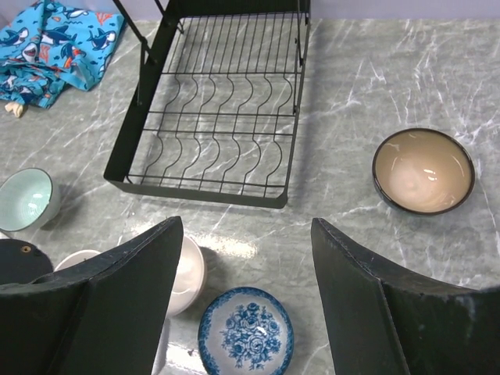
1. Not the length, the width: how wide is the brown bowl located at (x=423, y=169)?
~123 mm
